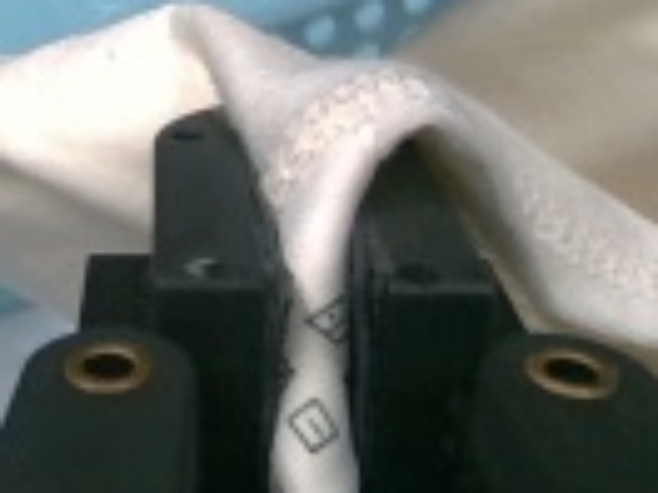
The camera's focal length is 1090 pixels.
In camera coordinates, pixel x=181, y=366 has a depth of 7.2 centimetres.
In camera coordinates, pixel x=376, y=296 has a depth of 7.8 centimetres.
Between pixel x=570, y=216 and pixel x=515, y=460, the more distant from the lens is pixel x=570, y=216.
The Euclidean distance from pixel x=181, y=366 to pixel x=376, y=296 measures 1.5 centimetres.
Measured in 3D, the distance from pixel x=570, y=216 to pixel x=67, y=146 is 4.6 centimetres.
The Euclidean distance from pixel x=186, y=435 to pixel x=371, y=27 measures 24.8 centimetres.
